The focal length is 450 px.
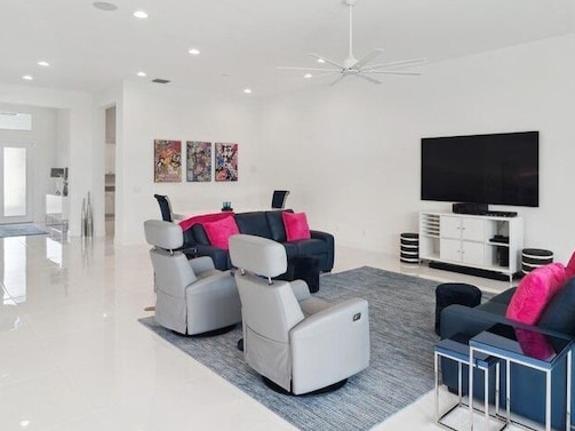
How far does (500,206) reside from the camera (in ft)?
21.2

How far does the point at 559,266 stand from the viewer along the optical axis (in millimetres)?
2968

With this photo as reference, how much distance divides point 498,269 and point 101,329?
4953 millimetres

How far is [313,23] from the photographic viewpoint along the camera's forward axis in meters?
5.38

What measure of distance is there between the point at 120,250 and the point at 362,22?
230 inches

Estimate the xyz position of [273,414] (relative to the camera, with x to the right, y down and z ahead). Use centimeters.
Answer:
(-8, 120, 277)

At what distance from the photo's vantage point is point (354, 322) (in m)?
3.02

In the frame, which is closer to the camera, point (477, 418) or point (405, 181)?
point (477, 418)

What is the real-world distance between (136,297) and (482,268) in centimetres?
458

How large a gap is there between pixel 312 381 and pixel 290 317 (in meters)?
0.44

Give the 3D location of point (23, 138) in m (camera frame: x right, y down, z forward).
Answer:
(-7.31, -2.13, 12.81)

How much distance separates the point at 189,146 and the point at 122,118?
146cm

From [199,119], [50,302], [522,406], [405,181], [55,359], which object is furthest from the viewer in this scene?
[199,119]

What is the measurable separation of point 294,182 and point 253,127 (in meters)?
1.84

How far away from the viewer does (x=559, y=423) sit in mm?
2468

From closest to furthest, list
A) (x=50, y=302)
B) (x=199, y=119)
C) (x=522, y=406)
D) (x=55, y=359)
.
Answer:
(x=522, y=406) → (x=55, y=359) → (x=50, y=302) → (x=199, y=119)

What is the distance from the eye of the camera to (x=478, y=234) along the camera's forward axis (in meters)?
6.28

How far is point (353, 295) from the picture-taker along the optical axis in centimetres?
540

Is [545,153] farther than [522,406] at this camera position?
Yes

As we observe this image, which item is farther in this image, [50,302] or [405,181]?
[405,181]

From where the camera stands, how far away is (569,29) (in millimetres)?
5442

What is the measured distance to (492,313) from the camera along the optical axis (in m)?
3.05

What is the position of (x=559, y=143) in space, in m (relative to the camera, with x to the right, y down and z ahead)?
(3.55, -0.94, 5.79)
